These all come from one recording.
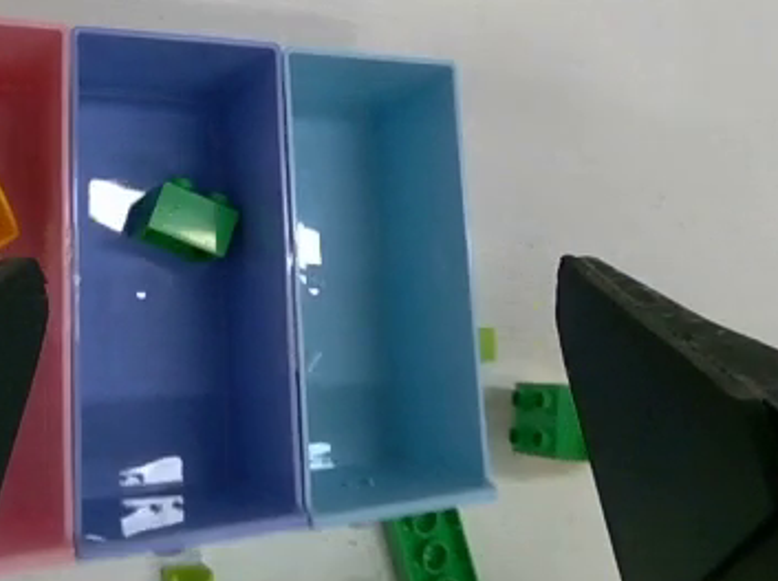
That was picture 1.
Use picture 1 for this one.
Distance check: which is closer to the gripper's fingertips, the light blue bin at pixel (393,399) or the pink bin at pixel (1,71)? The pink bin
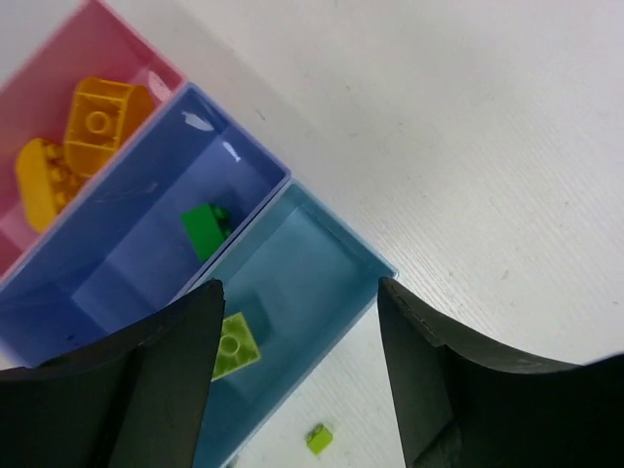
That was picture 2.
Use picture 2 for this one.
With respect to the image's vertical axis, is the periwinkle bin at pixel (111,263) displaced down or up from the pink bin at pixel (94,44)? Down
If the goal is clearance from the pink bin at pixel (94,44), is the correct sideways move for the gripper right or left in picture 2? Right
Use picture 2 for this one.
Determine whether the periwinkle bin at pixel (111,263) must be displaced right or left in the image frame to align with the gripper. Right
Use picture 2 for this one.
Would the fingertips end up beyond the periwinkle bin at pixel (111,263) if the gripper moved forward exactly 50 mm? No
